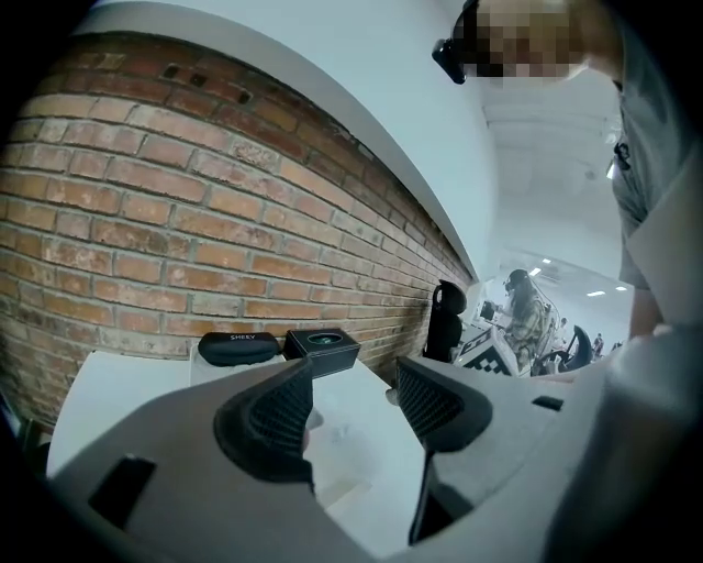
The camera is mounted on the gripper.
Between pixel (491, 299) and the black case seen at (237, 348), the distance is 5407 mm.
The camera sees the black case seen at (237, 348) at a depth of 255 mm.
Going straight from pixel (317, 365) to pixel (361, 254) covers 378 mm.
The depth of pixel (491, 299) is 3830 mm.
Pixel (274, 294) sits 403 mm from the camera.
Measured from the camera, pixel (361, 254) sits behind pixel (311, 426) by 366 mm.
